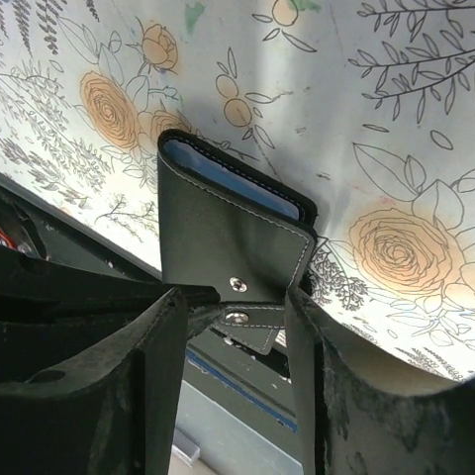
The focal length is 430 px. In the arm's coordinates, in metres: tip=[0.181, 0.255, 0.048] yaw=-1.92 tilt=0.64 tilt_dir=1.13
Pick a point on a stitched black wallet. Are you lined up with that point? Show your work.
Stitched black wallet: pixel (237, 233)
Where the gripper would land if lowered vertically: (281, 244)
Gap right in the image: about -0.018 m
Gap up in the image: about -0.002 m
Image right, in the arm's axes = (cos(yaw), sin(yaw)) = (cos(-1.92), sin(-1.92)) = (-0.342, -0.940)
Image up, in the arm's axes = (-sin(yaw), cos(yaw)) = (0.940, -0.342)
Move = gap right * image right + gap up * image up = -0.018 * (-0.342, -0.940) + (-0.002) * (0.940, -0.342) = (0.004, 0.018) m
Target = tip + move = (0.181, 0.255) + (0.004, 0.018) = (0.185, 0.273) m
Distance to move = sqrt(0.004^2 + 0.018^2) = 0.018 m
Lined up (within 0.02 m)? 0.018 < 0.02, so yes
